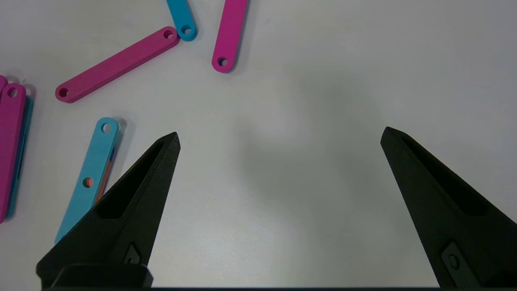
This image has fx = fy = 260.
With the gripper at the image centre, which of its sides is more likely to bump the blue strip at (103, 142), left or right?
left
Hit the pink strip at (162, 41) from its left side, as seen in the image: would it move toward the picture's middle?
yes
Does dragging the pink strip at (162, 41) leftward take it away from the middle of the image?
yes
